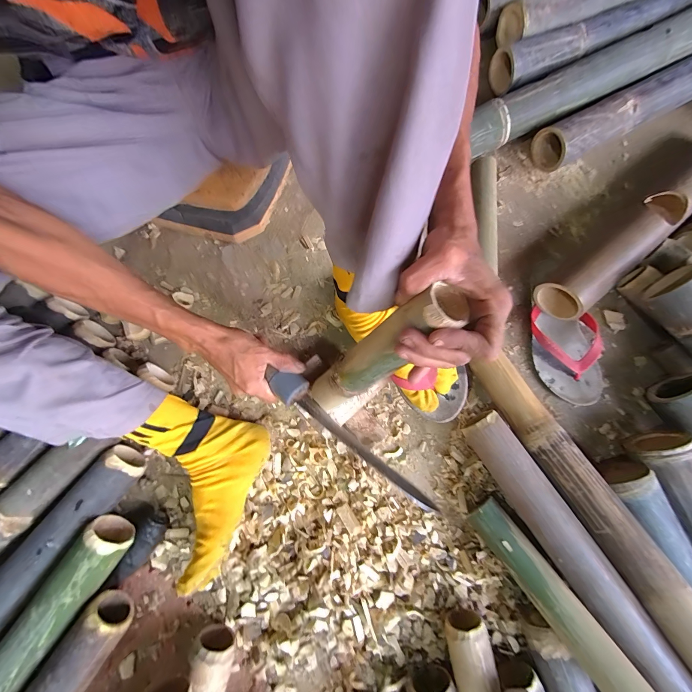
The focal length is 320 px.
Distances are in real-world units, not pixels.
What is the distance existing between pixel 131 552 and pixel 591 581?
1.927ft

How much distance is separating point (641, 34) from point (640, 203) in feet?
1.111

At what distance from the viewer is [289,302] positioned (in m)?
0.543

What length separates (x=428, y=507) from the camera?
14.33 inches

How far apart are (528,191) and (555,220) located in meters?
0.073

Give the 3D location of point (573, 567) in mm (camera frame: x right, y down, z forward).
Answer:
(274, 266, 381)

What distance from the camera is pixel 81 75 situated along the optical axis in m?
0.319

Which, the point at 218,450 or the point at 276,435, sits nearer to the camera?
the point at 218,450

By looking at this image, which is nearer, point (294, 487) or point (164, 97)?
point (164, 97)

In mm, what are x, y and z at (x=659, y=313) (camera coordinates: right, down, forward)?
(447, -47, 452)

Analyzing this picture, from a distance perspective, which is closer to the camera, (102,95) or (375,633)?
(102,95)

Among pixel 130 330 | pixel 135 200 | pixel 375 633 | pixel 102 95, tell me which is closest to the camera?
pixel 102 95

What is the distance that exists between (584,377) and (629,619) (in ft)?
0.986

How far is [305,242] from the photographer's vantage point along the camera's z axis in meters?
0.563

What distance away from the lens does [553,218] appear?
0.578 metres

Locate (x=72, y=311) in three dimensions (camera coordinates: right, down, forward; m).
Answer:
(-0.418, -0.053, 0.483)

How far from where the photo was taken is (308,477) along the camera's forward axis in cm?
48.8

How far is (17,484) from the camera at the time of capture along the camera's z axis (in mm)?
426

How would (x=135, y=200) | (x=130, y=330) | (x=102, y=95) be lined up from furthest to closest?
(x=130, y=330) > (x=135, y=200) > (x=102, y=95)

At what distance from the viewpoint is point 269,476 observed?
0.484 metres

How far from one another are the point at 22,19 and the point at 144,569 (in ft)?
1.944

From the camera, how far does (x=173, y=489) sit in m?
0.485

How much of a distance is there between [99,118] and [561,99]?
0.705 metres
